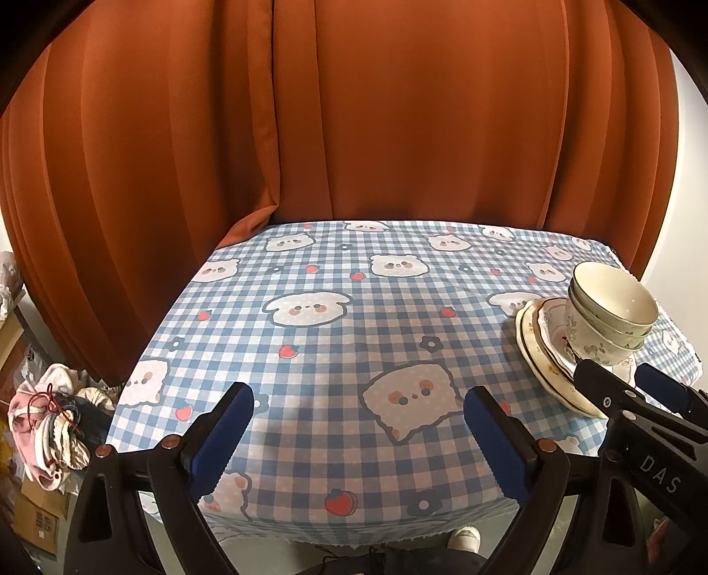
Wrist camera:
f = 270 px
Q: Can you tell how far the orange curtain at 354,111 is from the camera? Answer in inches.
A: around 17.6 inches
Q: distance from camera to the spot at pixel 563,413? Answer in inches.
A: around 9.0 inches
Q: Depth ordering question: the spot at pixel 174,119 in front of the spot at pixel 475,88 relative to the camera? Reply YES or NO.
A: YES
Q: Pick the farther one: the spot at pixel 561,371 or the spot at pixel 200,447.
A: the spot at pixel 561,371
Q: I'd like the distance from the camera to the spot at pixel 259,325. Answer in inches.
A: around 13.4 inches
Q: Say whether the spot at pixel 570,426 is located less than 5.5 inches from the camera that shot this. Reply YES or NO.
A: NO
Q: Find the distance between the spot at pixel 174,119 and the orange curtain at 354,111. Answer in inches.
A: around 14.8 inches
